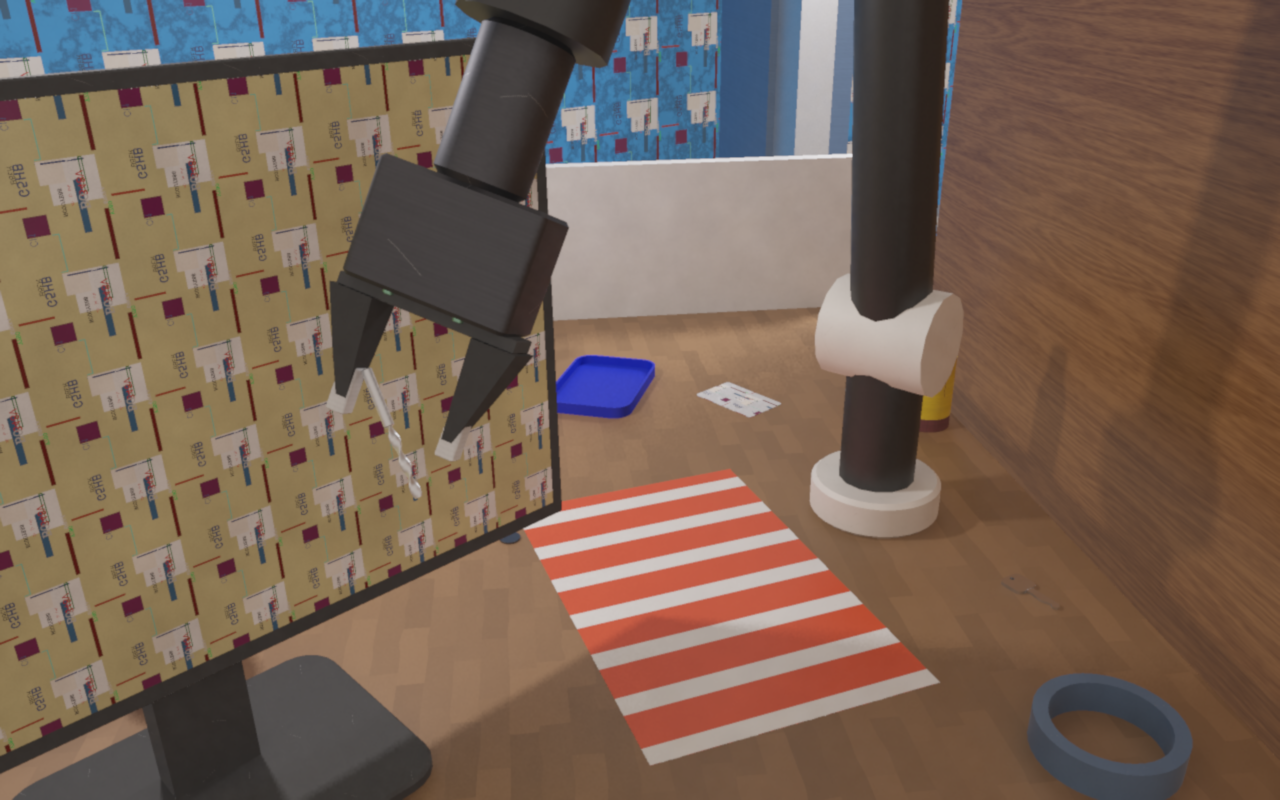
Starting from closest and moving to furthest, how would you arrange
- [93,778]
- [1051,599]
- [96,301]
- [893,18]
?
[96,301] < [93,778] < [893,18] < [1051,599]

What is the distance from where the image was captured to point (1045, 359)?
3.936 ft

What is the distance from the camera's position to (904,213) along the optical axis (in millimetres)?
811

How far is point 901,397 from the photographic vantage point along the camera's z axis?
2.919 feet

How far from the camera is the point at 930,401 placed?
1102 millimetres

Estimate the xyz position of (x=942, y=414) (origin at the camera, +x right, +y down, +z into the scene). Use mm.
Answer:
(324, 16, 1110)

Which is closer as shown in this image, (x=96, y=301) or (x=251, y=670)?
(x=96, y=301)

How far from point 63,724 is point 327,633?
0.827 ft

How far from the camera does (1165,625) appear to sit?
99.9 centimetres

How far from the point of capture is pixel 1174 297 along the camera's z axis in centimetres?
95.6

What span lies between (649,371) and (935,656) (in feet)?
1.85

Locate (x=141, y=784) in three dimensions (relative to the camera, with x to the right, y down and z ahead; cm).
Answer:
(-31.2, 24.1, 64.9)

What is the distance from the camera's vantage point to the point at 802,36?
238.5 centimetres

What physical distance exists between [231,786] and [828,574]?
48.0cm

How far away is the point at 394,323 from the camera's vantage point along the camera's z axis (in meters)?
0.64

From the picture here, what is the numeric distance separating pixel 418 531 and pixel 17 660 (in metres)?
0.24

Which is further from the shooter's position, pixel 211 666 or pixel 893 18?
pixel 893 18

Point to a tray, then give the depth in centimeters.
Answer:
[603, 386], 123.2 centimeters
